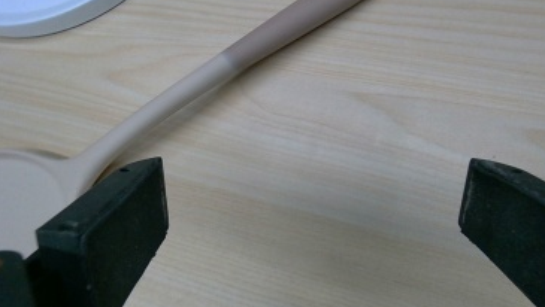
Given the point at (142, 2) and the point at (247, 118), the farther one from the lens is the point at (142, 2).
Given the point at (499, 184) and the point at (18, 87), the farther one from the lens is the point at (18, 87).
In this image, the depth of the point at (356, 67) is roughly 18.3 centimeters.
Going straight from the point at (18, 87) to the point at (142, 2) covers 10.0 centimeters.
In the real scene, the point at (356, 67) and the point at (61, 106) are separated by 18.4 centimeters, point to point.
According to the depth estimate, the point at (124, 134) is 18.5 centimeters from the camera.
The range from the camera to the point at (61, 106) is 20.9 centimeters.
